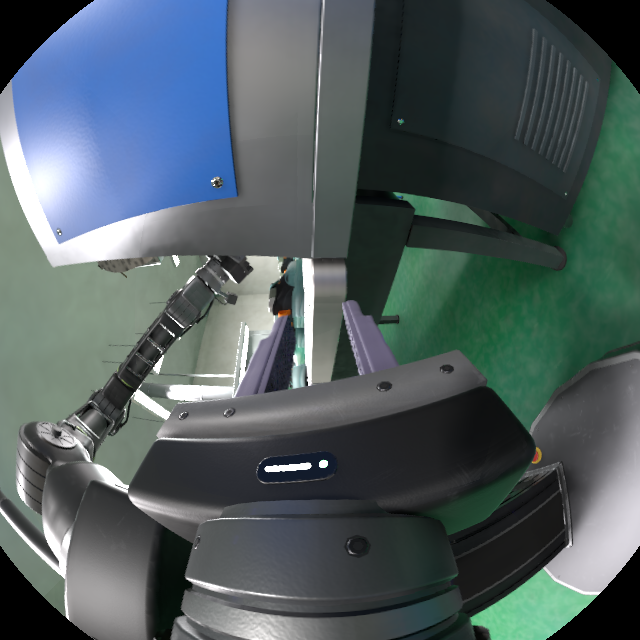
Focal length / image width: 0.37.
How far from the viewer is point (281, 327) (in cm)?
16.1

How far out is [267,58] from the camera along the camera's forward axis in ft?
0.266

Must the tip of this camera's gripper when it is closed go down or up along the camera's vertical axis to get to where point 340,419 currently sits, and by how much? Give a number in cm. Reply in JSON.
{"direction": "down", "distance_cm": 2.4}

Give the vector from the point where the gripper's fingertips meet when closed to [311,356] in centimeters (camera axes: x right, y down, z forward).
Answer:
(-1.1, 4.9, 13.9)

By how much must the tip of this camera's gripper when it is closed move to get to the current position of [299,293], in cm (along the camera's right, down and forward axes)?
(-5.2, -7.0, 42.0)

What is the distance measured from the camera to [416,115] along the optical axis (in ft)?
0.760

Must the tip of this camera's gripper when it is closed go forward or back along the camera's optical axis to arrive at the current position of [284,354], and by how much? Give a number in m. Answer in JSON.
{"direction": "back", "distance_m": 0.041}

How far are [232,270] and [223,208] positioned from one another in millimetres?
285

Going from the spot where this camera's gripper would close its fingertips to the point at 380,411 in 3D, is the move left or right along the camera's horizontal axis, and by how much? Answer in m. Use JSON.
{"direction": "right", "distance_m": 0.017}

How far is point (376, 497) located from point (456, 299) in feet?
4.164

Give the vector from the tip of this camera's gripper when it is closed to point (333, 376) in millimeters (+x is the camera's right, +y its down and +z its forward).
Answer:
(49, 199, 636)

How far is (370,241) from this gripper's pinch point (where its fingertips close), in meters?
0.279

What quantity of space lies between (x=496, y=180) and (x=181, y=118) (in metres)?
0.493

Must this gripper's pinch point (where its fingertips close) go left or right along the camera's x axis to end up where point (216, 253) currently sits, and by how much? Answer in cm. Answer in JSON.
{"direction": "left", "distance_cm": 9.7}

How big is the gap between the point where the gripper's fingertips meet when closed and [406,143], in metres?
0.313

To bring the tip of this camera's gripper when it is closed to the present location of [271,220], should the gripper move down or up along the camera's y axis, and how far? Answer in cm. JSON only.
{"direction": "up", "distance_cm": 8.6}

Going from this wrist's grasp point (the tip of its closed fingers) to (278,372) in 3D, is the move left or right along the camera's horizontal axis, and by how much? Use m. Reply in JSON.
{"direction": "left", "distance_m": 0.021}

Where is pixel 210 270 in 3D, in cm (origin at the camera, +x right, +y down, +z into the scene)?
(-22.4, -10.1, 44.1)

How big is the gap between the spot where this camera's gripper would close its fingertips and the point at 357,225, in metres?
0.261

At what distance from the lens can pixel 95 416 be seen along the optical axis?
28.5cm
